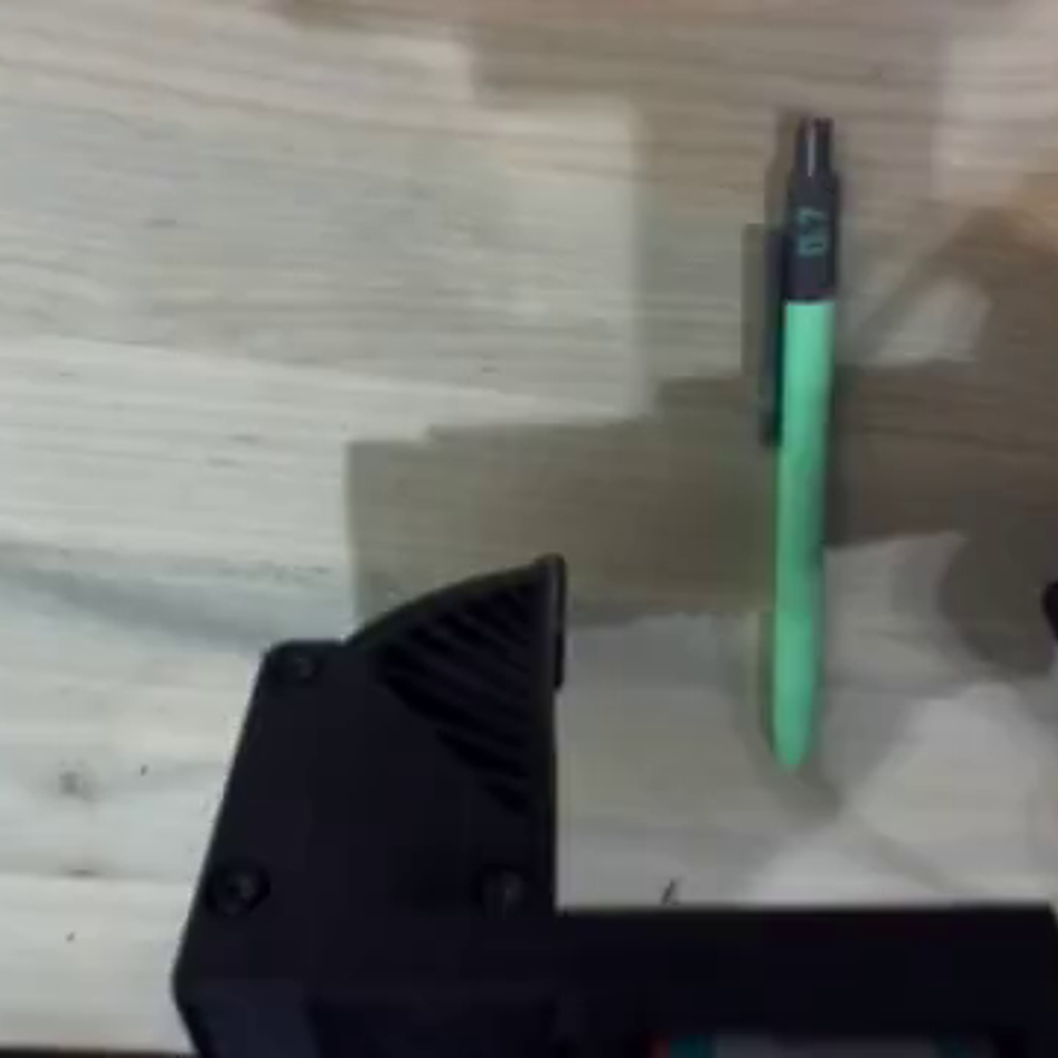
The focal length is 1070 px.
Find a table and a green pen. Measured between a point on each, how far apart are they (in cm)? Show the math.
Table: pixel (77, 442), depth ≈ 22.7 cm
Green pen: pixel (800, 504), depth ≈ 23.5 cm
Difference in the image plane ≈ 15.5 cm
Depth difference = 23.5 - 22.7 = 0.8 cm
Total distance = sqrt(difference in the image plane^2 + depth difference^2) = sqrt(15.5^2 + 0.8^2) = 15.5 cm
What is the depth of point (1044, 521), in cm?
24.7
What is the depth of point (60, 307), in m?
0.217
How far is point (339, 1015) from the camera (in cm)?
11.0
